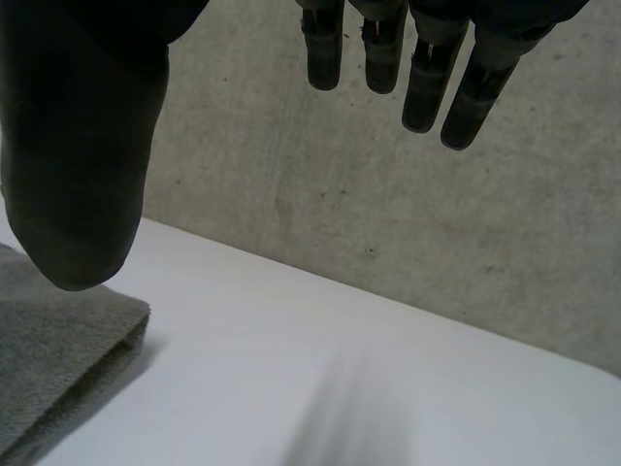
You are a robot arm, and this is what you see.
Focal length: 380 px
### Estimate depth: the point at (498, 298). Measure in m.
0.650 metres, roughly.

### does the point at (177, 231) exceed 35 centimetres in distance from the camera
Yes

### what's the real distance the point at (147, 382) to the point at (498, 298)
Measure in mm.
~560 millimetres

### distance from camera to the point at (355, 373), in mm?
Around 453 millimetres.

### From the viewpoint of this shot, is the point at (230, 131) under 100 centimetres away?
Yes

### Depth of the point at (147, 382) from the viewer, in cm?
36.5 centimetres, roughly.

